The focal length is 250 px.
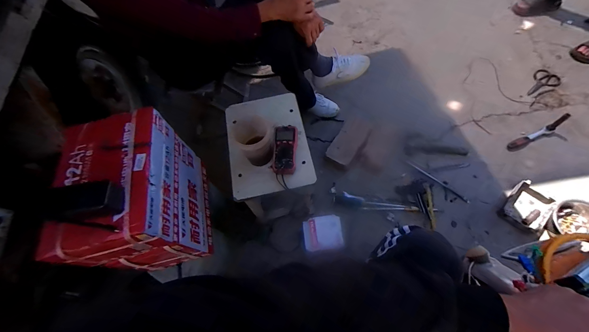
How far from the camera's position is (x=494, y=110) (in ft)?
3.753

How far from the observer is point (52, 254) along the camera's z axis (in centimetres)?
46.0

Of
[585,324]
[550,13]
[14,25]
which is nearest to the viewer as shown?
[585,324]

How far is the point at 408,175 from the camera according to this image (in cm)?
100.2

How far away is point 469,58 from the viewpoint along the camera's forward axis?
49.16 inches

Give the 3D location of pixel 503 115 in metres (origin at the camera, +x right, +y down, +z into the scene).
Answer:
(0.928, -0.222, 1.125)

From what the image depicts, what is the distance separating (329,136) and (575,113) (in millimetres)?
1059

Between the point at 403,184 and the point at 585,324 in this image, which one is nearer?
the point at 585,324

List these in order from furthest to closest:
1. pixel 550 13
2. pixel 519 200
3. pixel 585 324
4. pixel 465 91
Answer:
pixel 550 13 > pixel 465 91 > pixel 519 200 > pixel 585 324

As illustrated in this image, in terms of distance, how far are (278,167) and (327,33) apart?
117.5 cm

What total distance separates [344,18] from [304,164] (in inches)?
49.22

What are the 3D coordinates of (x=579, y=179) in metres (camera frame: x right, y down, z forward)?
(1.112, 0.053, 0.984)

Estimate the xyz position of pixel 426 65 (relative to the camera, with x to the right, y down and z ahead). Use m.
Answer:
(0.676, -0.516, 1.298)

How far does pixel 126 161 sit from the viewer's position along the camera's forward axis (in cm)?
53.7

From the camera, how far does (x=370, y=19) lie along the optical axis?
1.514 metres

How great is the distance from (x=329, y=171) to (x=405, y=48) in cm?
84.5

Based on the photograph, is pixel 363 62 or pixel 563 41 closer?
pixel 363 62

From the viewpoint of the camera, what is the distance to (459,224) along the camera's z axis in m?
0.941

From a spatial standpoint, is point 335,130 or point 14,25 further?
point 335,130

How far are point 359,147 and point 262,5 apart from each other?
0.628m

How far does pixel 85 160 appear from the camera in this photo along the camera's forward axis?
0.548 metres

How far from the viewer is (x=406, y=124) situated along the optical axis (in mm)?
1096

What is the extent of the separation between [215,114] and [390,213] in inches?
36.59
